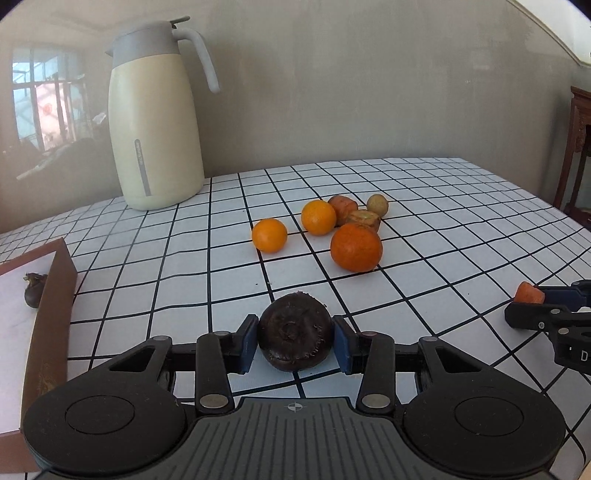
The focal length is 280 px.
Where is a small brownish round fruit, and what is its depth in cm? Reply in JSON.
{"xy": [376, 202], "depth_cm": 29.3}
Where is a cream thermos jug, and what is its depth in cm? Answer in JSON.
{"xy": [152, 120], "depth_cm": 29.1}
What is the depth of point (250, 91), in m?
0.420
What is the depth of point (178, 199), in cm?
35.9
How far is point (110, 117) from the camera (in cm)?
28.4
